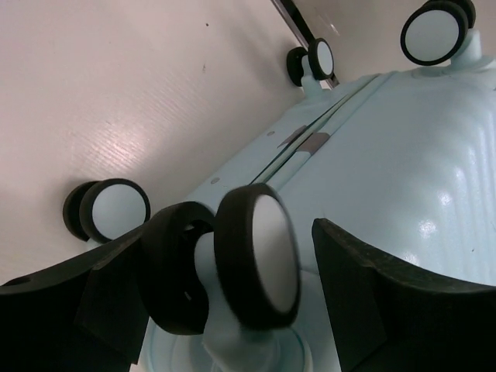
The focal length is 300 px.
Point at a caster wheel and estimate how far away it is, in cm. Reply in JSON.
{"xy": [257, 263], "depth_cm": 11.0}
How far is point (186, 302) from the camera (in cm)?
11.7
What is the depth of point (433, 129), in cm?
22.6
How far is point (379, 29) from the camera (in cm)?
40.1
